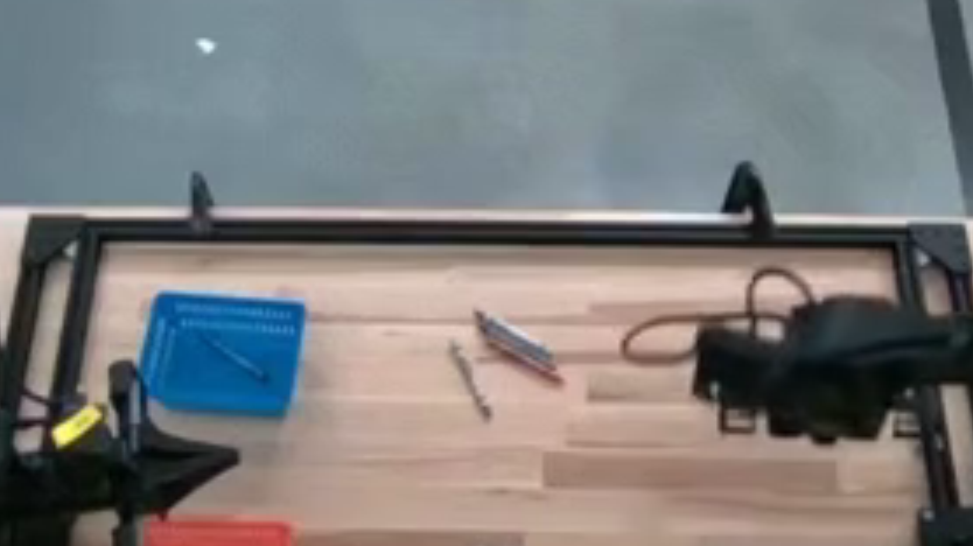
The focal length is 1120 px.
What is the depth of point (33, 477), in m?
0.860
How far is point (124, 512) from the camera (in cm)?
87.2
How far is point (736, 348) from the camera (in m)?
0.870
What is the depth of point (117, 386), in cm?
89.4
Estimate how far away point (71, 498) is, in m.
0.865
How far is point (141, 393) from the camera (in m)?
0.953
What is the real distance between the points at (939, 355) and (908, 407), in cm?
20.4
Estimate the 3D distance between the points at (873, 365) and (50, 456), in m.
0.617
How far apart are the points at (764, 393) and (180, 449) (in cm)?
45.9
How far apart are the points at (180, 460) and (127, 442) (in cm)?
4.3
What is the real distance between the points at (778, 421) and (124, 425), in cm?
55.7
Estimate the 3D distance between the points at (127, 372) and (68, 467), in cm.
11.2
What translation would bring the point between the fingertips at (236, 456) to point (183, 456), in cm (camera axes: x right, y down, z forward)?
-4.1, 0.0, -0.7
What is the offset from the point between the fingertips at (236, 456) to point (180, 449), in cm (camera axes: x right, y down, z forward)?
-4.2, -0.6, -1.2
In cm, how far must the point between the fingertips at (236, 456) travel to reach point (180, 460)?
4.5
